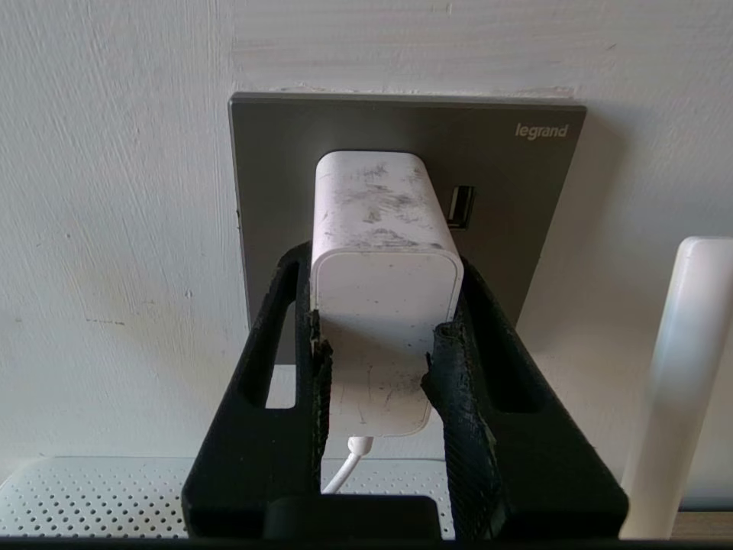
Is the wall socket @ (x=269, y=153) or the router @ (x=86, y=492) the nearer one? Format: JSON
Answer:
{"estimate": "wall socket"}
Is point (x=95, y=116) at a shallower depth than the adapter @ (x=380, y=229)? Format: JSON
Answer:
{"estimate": false}
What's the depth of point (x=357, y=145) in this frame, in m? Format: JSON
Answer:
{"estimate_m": 0.128}
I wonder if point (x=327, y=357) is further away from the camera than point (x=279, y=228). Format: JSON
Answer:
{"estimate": false}
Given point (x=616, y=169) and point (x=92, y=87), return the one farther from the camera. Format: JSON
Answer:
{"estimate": "point (x=616, y=169)"}
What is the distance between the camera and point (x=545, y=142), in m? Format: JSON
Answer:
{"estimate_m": 0.134}
